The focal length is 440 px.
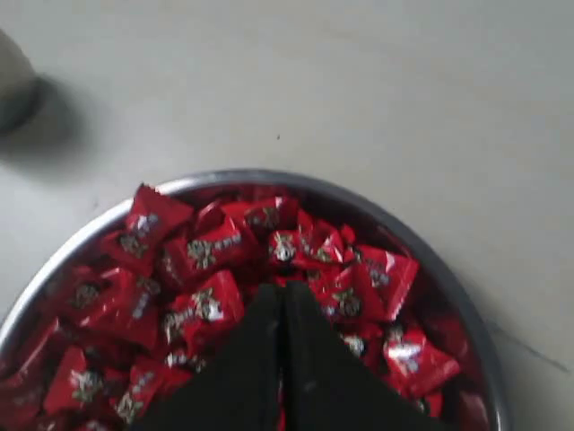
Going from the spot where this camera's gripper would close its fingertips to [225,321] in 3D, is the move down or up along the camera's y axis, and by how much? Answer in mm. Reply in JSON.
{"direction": "down", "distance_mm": 27}

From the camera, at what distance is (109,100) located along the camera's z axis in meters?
0.314

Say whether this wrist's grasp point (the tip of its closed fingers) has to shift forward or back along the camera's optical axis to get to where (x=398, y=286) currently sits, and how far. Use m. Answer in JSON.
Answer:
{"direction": "forward", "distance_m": 0.088}

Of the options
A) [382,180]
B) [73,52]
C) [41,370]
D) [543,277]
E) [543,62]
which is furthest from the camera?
[73,52]

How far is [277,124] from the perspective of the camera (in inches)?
11.39

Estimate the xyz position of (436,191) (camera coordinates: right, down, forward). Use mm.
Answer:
(87, -3, 257)

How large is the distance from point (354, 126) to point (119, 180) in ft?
0.506

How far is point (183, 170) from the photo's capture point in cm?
28.3

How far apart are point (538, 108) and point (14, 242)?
1.085ft

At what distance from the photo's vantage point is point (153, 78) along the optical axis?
1.042 feet

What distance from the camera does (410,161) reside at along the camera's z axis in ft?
0.876

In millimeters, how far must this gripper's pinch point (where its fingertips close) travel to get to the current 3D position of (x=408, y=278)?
104

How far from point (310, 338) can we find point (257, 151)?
205 millimetres

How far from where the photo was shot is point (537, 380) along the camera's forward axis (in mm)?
212

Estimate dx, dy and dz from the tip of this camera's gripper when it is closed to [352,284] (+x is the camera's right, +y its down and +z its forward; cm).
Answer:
(3.2, 0.9, 8.6)

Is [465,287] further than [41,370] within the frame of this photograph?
Yes

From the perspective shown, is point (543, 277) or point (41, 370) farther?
point (543, 277)

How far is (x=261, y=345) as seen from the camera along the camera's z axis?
0.084m

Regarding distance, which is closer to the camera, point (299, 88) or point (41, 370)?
point (41, 370)

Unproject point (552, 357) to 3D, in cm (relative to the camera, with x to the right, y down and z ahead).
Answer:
(12.8, 7.8, 21.5)

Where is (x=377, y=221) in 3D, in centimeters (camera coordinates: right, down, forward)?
(4.5, 1.2, 21.5)

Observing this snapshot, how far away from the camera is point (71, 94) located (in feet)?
1.049

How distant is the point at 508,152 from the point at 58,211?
0.277 metres

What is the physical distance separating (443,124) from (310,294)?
0.203 m

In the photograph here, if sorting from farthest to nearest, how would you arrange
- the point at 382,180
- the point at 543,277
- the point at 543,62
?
the point at 543,62
the point at 382,180
the point at 543,277

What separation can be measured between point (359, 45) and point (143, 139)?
0.162 m

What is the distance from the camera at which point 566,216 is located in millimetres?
242
